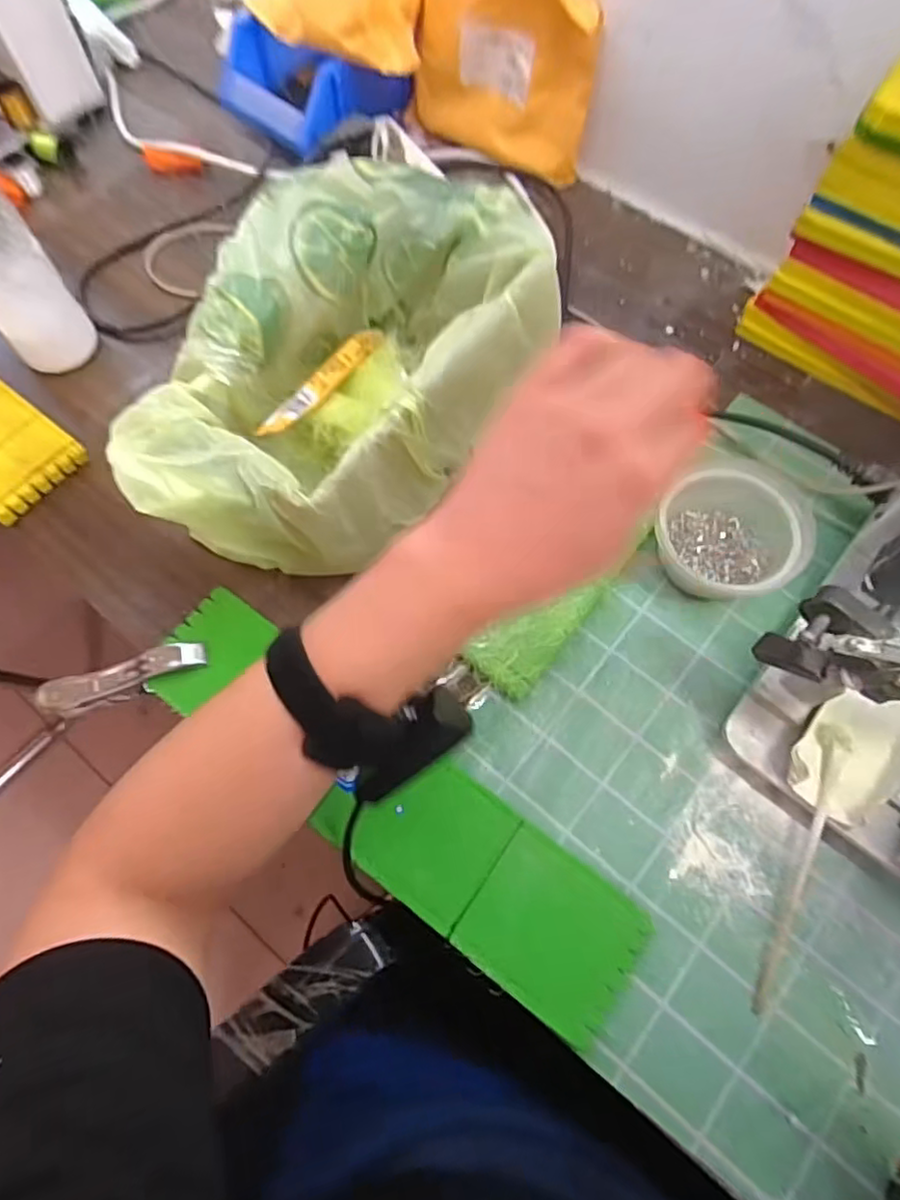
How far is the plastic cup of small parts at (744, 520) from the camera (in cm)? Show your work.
Edge pixels: (654, 528), (816, 528)
Actual size ≈ 11.0 cm
Size in the image = 816 - 654 = 162 px
Focal length ≈ 640 px
Distance from the camera = focal length × actual size / size in the image = 640 × 11.0 / 162 = 43.5 cm
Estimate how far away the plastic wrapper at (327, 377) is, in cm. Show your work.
Edge pixels: (267, 436), (376, 330)
Actual size ≈ 10.5 cm
Size in the image = √((376 - 267)² + (436 - 330)²) = 152 px
Distance from the camera = focal length × actual size / size in the image = 640 × 10.5 / 152 = 44.2 cm
